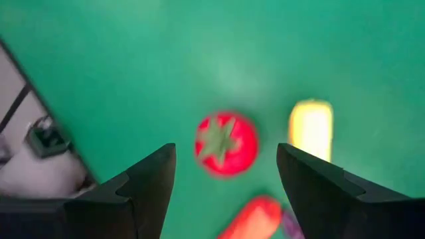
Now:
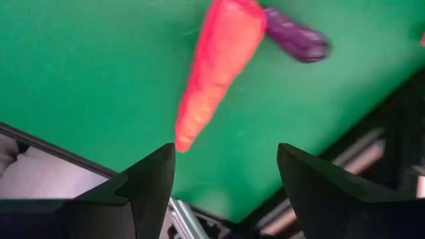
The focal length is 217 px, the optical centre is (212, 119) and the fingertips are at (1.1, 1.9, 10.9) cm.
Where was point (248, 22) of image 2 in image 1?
[267, 224]
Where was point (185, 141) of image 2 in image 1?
out of view
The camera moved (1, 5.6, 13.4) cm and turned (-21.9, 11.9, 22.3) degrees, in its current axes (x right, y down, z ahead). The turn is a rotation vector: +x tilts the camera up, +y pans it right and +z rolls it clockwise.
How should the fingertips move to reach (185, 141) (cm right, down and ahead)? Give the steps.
Same point in image 1: out of view, so can't triangulate
Estimated depth ≈ 21.6 cm
Right of the camera = (x − centre x) × depth ÷ focal length = (185 − 212) × 21.6 ÷ 217 = -2.7 cm
Down from the camera = (y − centre y) × depth ÷ focal length = (141 − 119) × 21.6 ÷ 217 = 2.2 cm
Offset = (right, down, depth) − fingertips = (-2.7, 2.2, 21.6) − (1.1, 1.9, 10.9) = (-3.8, 0.3, 10.7) cm
Between the fingers? no
